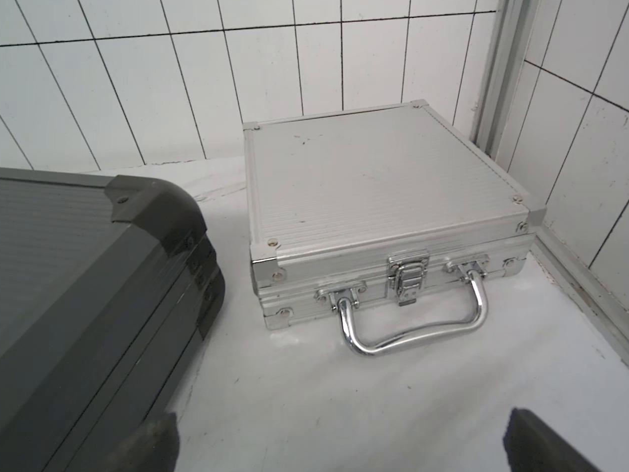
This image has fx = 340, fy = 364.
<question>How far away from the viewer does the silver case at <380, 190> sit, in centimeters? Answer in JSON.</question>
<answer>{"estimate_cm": 26.4}</answer>
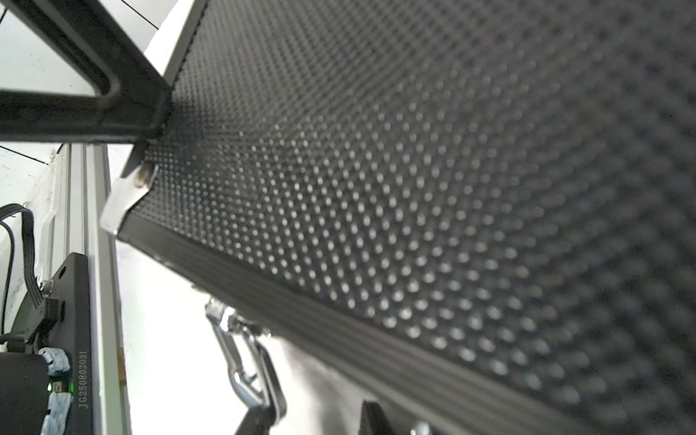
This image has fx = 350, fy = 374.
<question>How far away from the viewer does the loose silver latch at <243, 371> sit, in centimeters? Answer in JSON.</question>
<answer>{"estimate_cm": 10.5}</answer>
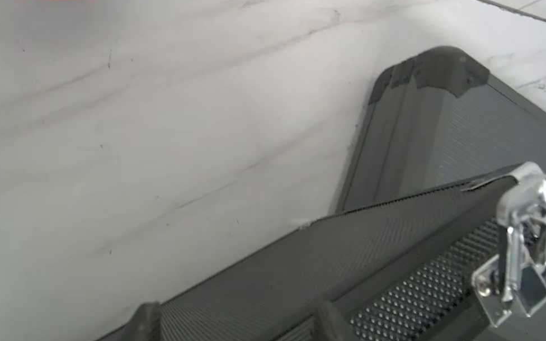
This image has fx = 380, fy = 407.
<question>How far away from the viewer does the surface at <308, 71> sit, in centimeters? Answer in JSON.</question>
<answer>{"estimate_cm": 38.3}</answer>
